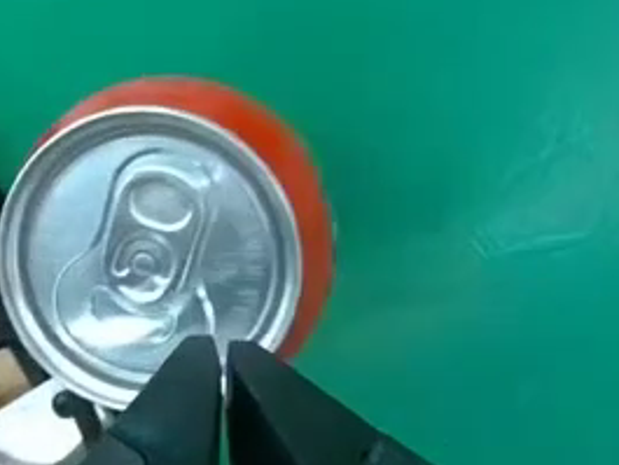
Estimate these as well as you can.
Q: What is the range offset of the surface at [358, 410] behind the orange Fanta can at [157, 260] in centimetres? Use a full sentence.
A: Depth-wise, the surface at [358, 410] exceeds the orange Fanta can at [157, 260] by 14 centimeters.
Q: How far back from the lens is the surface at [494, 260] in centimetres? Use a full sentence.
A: Seen from the camera, the surface at [494, 260] lies at a depth of 26 centimeters.
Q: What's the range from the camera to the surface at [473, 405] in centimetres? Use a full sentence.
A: The z-distance from the camera to the surface at [473, 405] is 26 centimeters.
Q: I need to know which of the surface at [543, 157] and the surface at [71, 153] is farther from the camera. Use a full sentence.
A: Out of the surface at [543, 157] and the surface at [71, 153], the one further from the camera is the surface at [543, 157].
